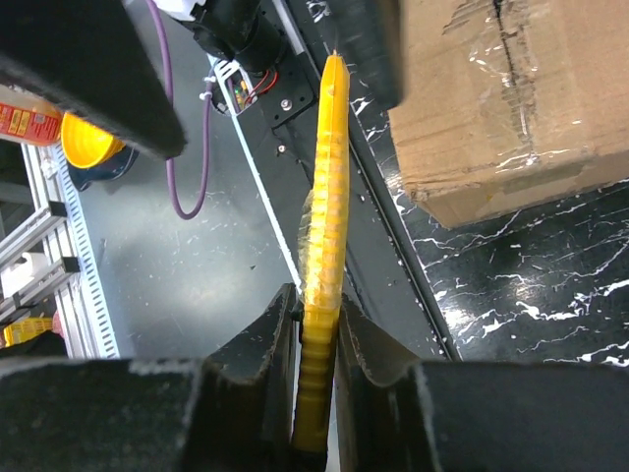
1. Is distance camera to the spot at column 509, row 304 smaller than 0.16 metres? True or false?
False.
2. is the spot at column 36, row 181 more distant from the lens than the spot at column 500, row 192
True or false?
True.
3. the spot at column 396, row 233 further than 0.2 metres from cam
True or false?
True.
4. Estimate the distance between the camera and the spot at column 512, row 201.
From where the picture was taken, the spot at column 512, row 201 is about 0.283 metres away.
5. Based on this photo, what's the distance between the spot at column 396, row 233 and the spot at column 500, row 192?
A string stretched from the spot at column 396, row 233 to the spot at column 500, row 192 would measure 0.184 metres.
6. Estimate the real-world distance between the spot at column 512, row 201 and the spot at column 509, row 304.
The segment joining the spot at column 512, row 201 and the spot at column 509, row 304 has a length of 0.132 metres.
